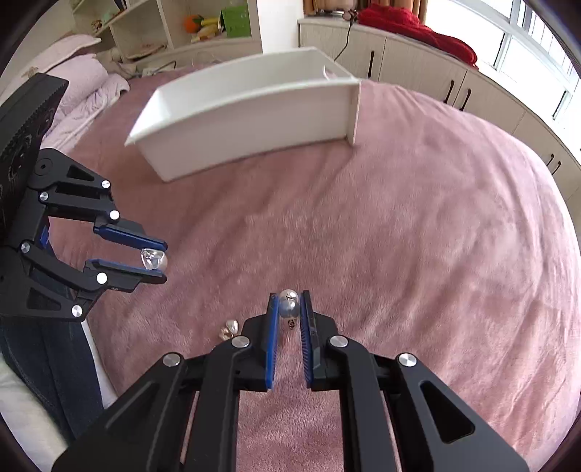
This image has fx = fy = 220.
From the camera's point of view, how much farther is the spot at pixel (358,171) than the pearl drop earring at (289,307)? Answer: 0.13 m
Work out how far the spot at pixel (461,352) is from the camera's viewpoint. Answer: 0.15 m
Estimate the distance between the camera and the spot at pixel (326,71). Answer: 0.27 m
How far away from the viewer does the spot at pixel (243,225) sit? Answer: 0.24 m
